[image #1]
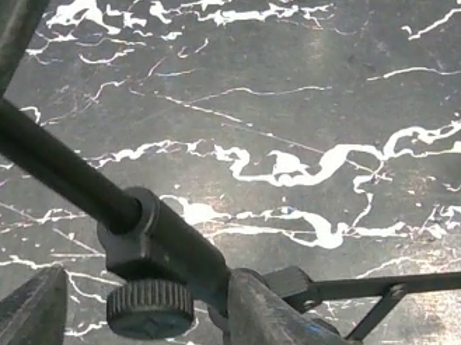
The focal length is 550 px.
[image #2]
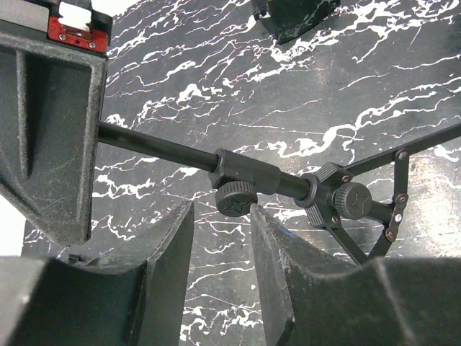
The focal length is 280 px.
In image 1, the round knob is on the left.
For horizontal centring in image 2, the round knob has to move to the left.
